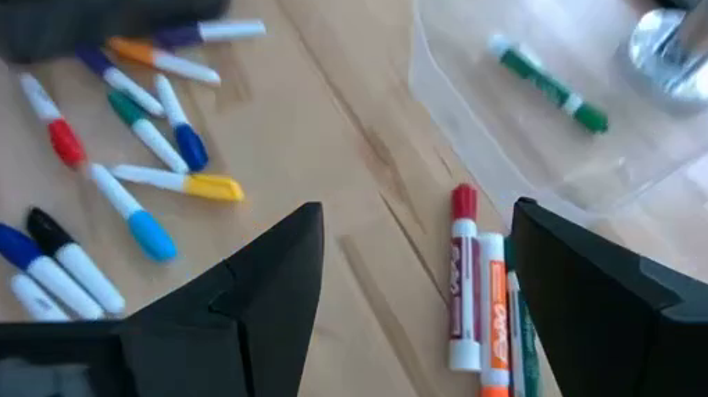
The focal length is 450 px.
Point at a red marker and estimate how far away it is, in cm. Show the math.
Location: (464, 346)
Edge pixels: (464, 183), (464, 371)
Span in pixels = 371 - 183 = 188 px
True span ≈ 12.0 cm
Depth = focal length · true span / span in pixels = 450 · 12.0 / 188 = 28.7 cm
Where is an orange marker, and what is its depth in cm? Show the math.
Location: (138, 52)
Edge pixels: (109, 41), (219, 78)
Span in pixels = √((219 - 109)² + (78 - 41)²) = 116 px
True span ≈ 9.0 cm
Depth = focal length · true span / span in pixels = 450 · 9.0 / 116 = 34.9 cm
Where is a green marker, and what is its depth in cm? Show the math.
Location: (517, 61)
Edge pixels: (490, 39), (606, 129)
Span in pixels = √((606 - 490)² + (129 - 39)²) = 147 px
True span ≈ 12.7 cm
Depth = focal length · true span / span in pixels = 450 · 12.7 / 147 = 38.9 cm
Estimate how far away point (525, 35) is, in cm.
41.9
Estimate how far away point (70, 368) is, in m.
0.035
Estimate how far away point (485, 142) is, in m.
0.356
